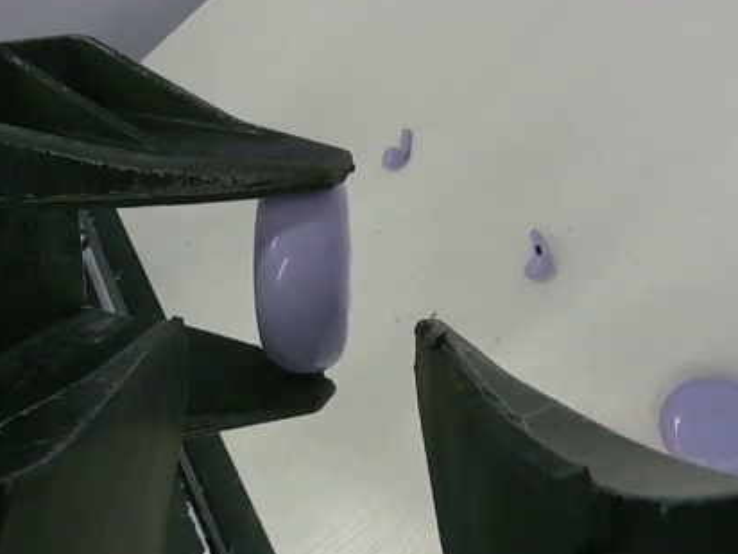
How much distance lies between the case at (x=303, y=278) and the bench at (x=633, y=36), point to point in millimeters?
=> ~409 millimeters.
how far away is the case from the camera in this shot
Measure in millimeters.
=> ~141 millimeters.
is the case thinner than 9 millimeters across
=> No.
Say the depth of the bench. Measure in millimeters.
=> ~457 millimeters.
